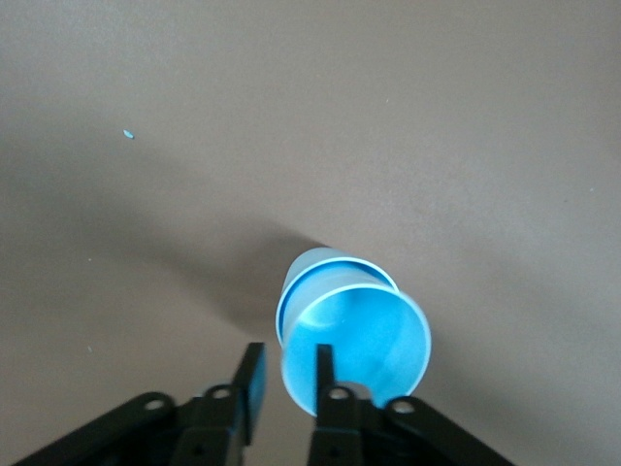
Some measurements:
Input: what in-plane offset gets the end effector aligned with the blue cup in the wrist cam view
Round it. Write numbers in words.
Output: right: three centimetres, up: zero centimetres
Input: How far does the arm still need to advance before the fingertips are even with the blue cup? Round it. Write numbers in words.
Output: twelve centimetres
